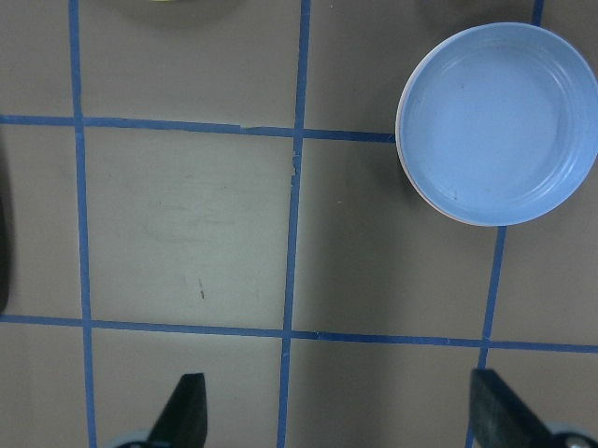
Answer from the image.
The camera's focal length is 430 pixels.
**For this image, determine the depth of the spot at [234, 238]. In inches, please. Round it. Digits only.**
20

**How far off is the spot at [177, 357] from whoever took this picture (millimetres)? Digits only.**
536

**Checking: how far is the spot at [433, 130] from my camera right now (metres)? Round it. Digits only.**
0.47

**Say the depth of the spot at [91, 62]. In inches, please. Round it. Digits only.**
18

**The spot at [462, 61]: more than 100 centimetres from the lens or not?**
no

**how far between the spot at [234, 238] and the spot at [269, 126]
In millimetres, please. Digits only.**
135

